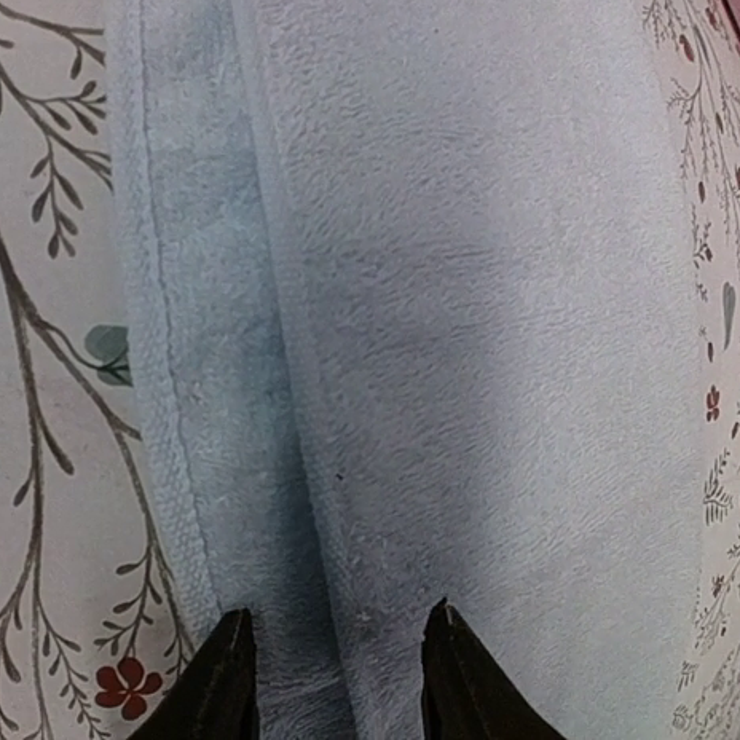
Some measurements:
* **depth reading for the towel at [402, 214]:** 11.4 cm
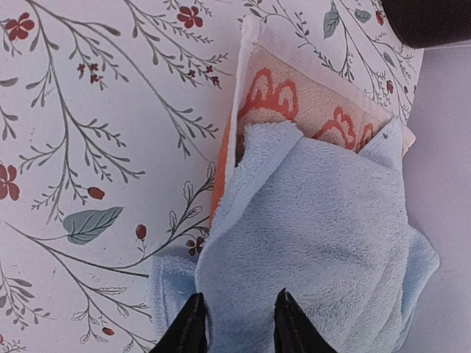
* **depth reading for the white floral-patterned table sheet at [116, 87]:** 10.5 cm
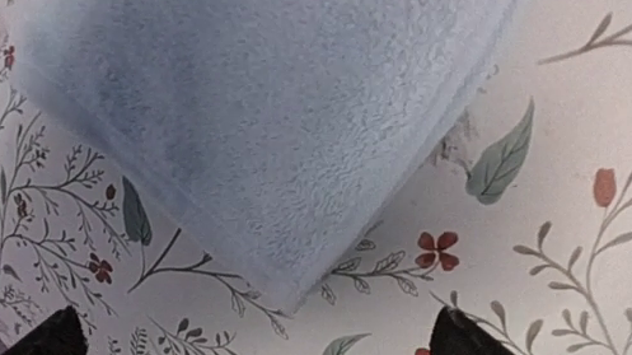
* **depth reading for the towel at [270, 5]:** 13.4 cm
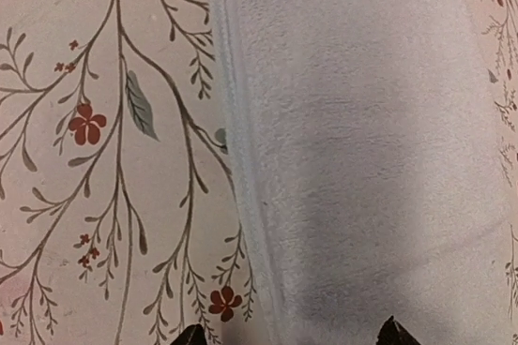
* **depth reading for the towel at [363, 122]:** 14.8 cm
